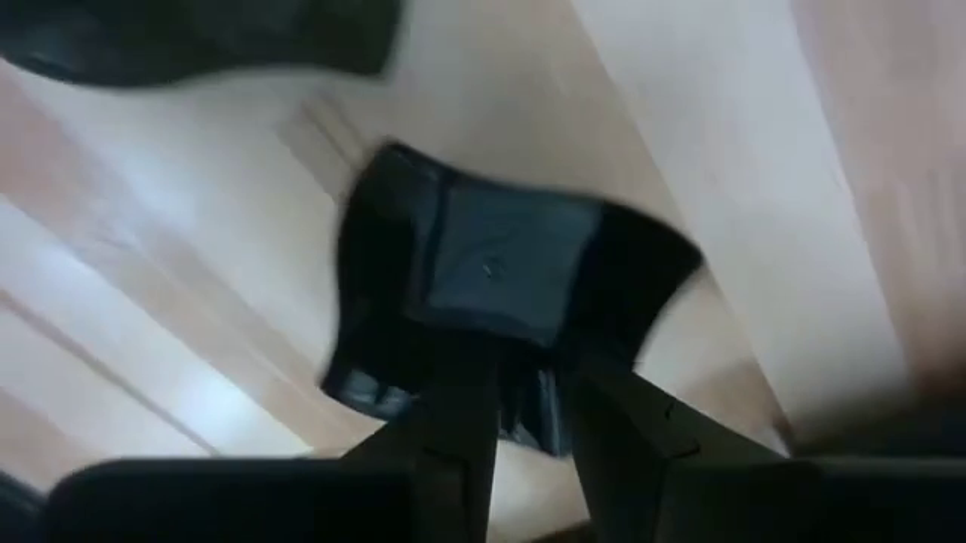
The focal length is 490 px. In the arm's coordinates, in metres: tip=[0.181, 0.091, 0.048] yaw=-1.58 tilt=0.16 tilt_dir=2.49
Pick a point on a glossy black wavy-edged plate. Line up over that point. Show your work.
Glossy black wavy-edged plate: at (532, 276)
Where the gripper would land: (532, 261)
Offset right in the picture ≈ 0.000 m
Offset up in the picture ≈ -0.005 m
Picture right, in the arm's axes = (cos(yaw), sin(yaw)) = (cos(-1.58), sin(-1.58)) = (-0.009, -1.000)
Picture up, in the arm's axes = (-sin(yaw), cos(yaw)) = (1.000, -0.009)
Move = offset right · picture right + offset up · picture up = 0.000 · (-0.009, -1.000) + (-0.005) · (1.000, -0.009) = (-0.005, 0.000) m
Target = tip + move = (0.181, 0.091) + (-0.005, 0.000) = (0.176, 0.091) m
Distance to move = √((-0.005)² + 0.000²) = 0.005 m
Lined up before the move (within 0.02 m)? 0.005 < 0.02, so yes
